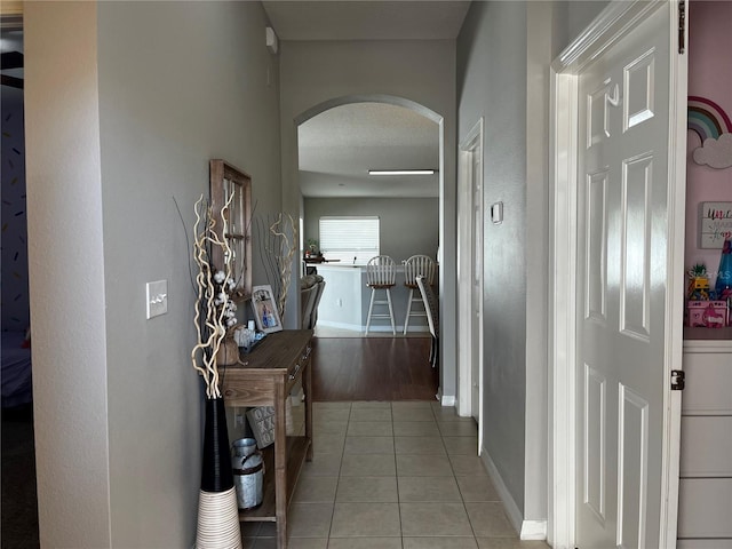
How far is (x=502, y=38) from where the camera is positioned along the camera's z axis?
2.57 metres

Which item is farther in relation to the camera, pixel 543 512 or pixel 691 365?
pixel 543 512

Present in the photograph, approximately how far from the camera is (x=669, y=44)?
4.61 feet

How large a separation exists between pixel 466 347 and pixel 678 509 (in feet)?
7.65

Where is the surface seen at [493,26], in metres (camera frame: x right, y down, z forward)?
(0.70, -1.36, 2.76)

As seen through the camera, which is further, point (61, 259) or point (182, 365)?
point (182, 365)

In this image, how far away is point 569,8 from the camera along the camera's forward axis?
1.95m

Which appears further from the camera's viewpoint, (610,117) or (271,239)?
(271,239)

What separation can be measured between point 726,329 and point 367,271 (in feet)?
19.8

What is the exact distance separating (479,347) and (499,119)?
54.6 inches

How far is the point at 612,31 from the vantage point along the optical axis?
64.6 inches

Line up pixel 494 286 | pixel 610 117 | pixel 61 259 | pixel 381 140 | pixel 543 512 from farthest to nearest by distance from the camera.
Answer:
pixel 381 140 > pixel 494 286 > pixel 543 512 > pixel 610 117 > pixel 61 259

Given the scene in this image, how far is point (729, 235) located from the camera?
1.84 metres

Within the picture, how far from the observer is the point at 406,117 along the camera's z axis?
566cm

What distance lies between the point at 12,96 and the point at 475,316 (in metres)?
4.18

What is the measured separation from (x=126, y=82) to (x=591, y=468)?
6.96 feet

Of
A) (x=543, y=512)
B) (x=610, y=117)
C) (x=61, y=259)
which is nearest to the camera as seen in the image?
(x=61, y=259)

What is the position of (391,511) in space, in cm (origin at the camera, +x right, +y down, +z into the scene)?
(13, 117, 249)

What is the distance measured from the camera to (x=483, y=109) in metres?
3.05

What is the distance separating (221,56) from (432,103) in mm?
2007

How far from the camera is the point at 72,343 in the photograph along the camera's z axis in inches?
54.5

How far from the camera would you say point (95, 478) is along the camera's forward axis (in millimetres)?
1414

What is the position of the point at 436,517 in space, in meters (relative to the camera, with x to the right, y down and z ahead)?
(0.34, 1.17, 2.44)
